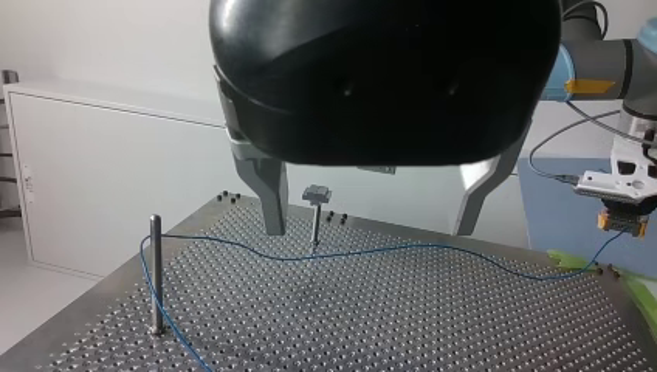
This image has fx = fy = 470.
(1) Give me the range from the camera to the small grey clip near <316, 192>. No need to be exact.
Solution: I'd say 0.8 m.
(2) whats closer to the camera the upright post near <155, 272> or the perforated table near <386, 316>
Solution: The upright post, I think.
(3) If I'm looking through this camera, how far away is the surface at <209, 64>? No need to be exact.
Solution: It's about 1.7 m away.
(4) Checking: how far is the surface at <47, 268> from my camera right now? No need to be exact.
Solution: That's 1.9 m.
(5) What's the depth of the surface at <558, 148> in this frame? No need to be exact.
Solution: The camera is 1.5 m from the surface at <558, 148>.
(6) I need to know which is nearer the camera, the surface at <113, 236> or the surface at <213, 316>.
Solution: The surface at <213, 316> is nearer.
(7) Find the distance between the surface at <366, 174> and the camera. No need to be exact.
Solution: Looks like 1.4 m.
